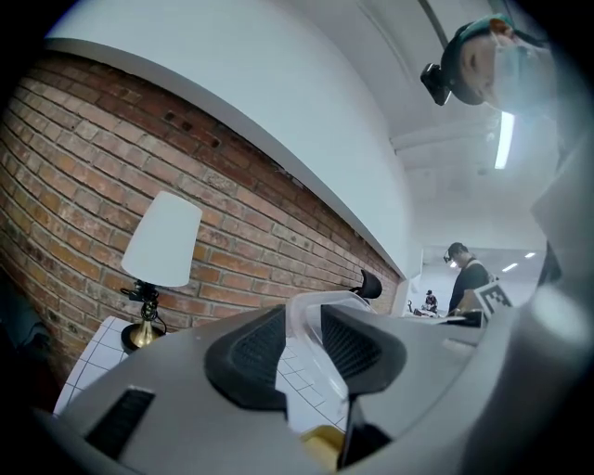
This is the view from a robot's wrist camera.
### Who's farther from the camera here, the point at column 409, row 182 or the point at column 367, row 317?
The point at column 409, row 182.

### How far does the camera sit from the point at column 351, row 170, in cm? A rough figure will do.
68 cm.

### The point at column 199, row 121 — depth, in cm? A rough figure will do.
34 cm.

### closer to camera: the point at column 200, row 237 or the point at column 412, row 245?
The point at column 200, row 237.

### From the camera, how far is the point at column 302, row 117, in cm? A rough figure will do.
46 cm.

